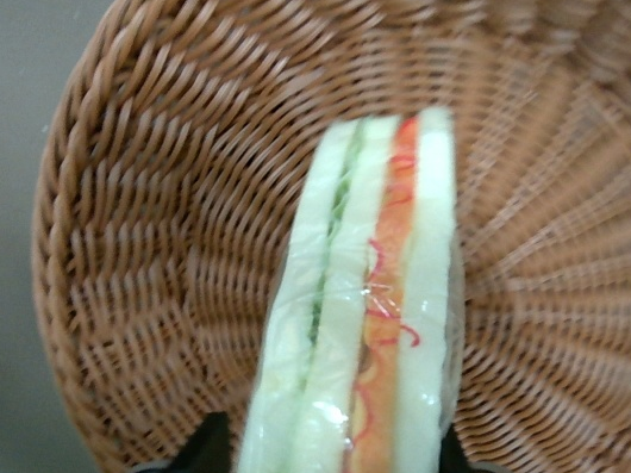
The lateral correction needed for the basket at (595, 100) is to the right.
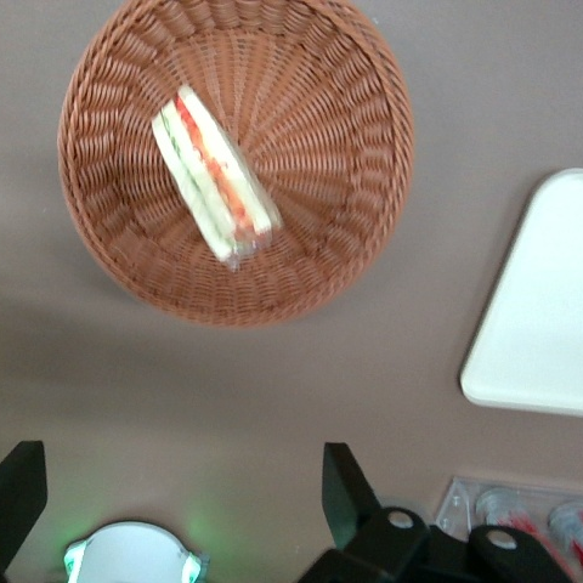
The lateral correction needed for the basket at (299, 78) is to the right.
